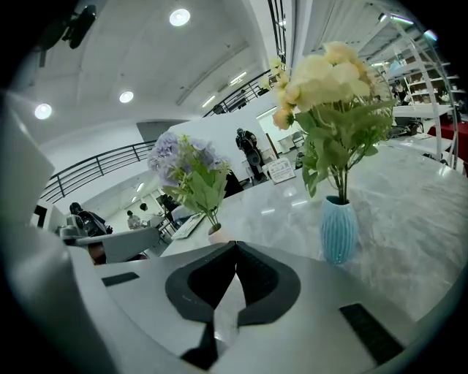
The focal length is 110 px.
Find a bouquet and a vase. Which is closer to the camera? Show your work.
Bouquet: pixel (192, 173), depth ≈ 15.5 cm
Vase: pixel (218, 235), depth ≈ 18.2 cm
Compare the depths: 15.5 < 18.2
Answer: bouquet
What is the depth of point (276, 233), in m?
0.27
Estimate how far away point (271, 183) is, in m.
0.59
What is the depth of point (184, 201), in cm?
17.1
